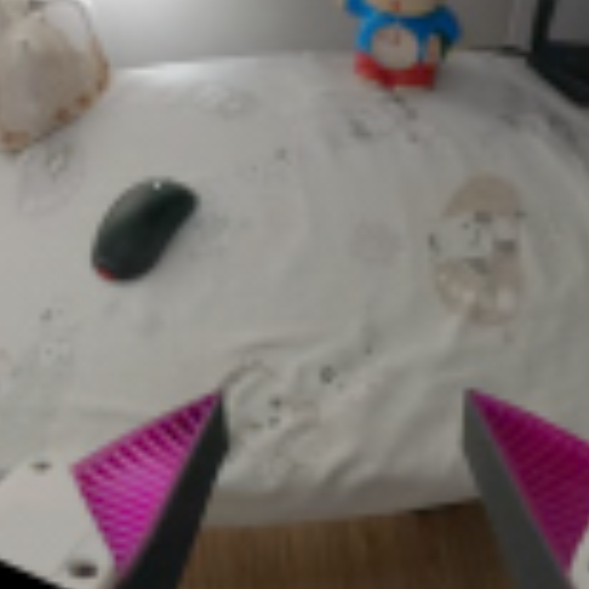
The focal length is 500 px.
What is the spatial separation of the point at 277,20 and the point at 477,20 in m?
0.402

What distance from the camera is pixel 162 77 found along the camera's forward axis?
648 millimetres

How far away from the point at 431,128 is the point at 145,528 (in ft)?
1.880

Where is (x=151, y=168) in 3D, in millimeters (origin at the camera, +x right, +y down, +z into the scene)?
(-162, -135, 530)

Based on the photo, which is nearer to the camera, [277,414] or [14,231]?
[277,414]

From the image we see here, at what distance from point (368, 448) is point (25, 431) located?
0.872 ft

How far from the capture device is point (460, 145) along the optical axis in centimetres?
54.7

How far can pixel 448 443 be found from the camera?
346 mm

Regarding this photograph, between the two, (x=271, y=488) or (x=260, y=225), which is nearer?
(x=271, y=488)

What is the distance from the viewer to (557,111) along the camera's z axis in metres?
0.593

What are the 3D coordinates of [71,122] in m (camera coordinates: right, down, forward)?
(-0.301, -0.212, 0.587)

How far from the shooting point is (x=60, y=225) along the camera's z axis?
1.569ft

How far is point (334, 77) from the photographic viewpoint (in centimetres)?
63.7

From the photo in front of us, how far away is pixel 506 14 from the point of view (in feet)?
2.698

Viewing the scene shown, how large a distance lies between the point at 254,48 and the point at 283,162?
0.476 metres

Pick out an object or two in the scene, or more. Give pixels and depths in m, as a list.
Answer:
- cartoon boy figurine (408,8): 0.503 m
- dark computer mouse (140,225): 0.442 m
- white patterned tablecloth (311,288): 0.433 m

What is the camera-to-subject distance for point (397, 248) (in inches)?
18.02

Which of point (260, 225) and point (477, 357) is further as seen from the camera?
point (260, 225)
